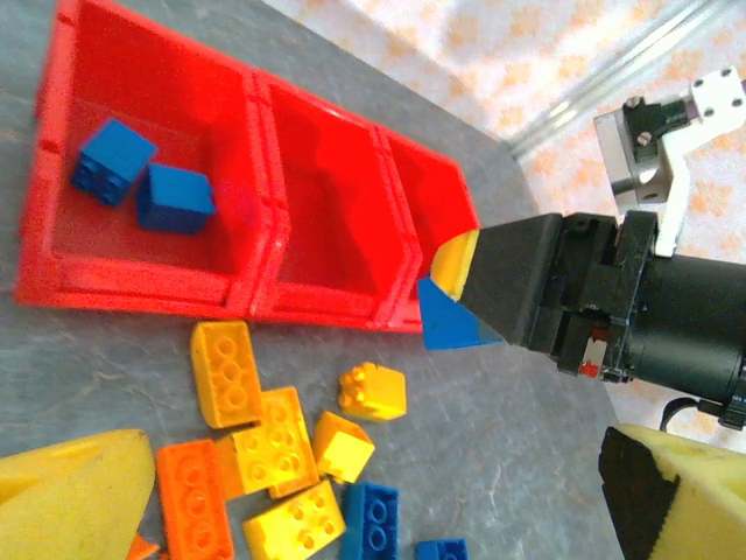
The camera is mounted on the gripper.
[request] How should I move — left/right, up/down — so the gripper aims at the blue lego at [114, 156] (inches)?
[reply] Left 6.3 in, then up 0.7 in
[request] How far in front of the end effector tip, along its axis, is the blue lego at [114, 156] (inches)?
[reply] 8.4 in
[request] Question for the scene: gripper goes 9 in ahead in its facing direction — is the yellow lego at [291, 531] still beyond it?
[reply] No
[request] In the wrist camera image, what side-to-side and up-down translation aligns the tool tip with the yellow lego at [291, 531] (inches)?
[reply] Left 1.8 in, then down 6.8 in
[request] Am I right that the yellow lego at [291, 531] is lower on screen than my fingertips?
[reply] Yes
